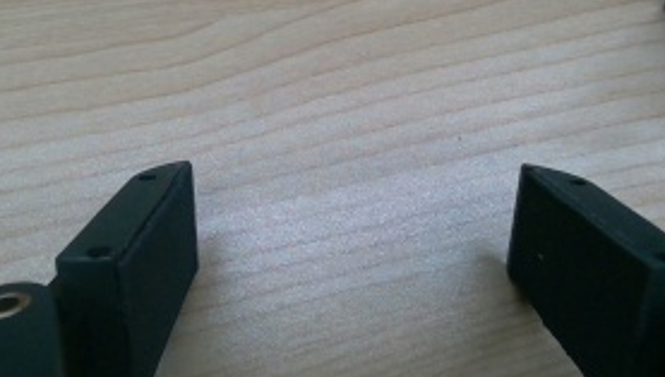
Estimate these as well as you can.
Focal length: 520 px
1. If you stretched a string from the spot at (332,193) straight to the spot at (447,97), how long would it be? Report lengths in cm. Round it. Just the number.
4
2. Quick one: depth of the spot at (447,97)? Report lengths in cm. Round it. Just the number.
13
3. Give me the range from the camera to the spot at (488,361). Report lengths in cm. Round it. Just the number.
10
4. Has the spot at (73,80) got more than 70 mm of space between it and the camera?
Yes.
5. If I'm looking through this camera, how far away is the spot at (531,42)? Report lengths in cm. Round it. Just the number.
14
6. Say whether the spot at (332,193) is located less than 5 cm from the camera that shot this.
No.
